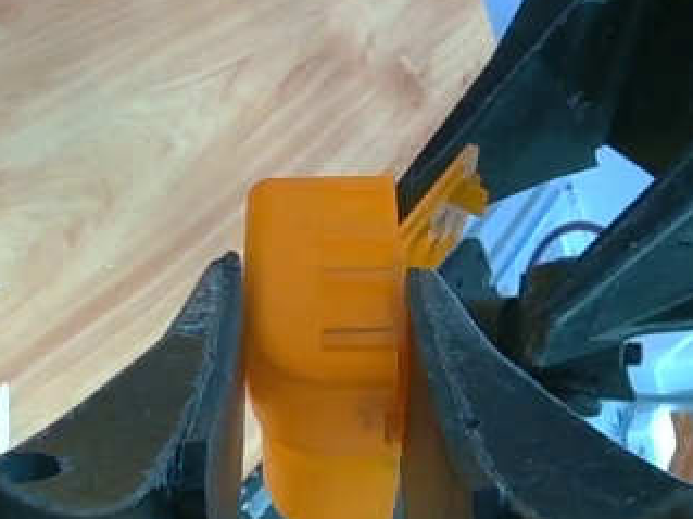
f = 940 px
the surface at <274, 231> vs the surface at <142, 313> farther:
The surface at <142, 313>.
depth at the surface at <537, 124>:
0.215 metres.
lens-to-surface at <127, 157> distance:
0.444 metres.
distance camera to the surface at <461, 509>:
0.079 metres.
the surface at <487, 83> distance from lens:
0.201 metres.
range to the surface at <14, 259>:
0.391 metres.
dist the surface at <127, 157> to the surface at <274, 231>:
0.322 metres.
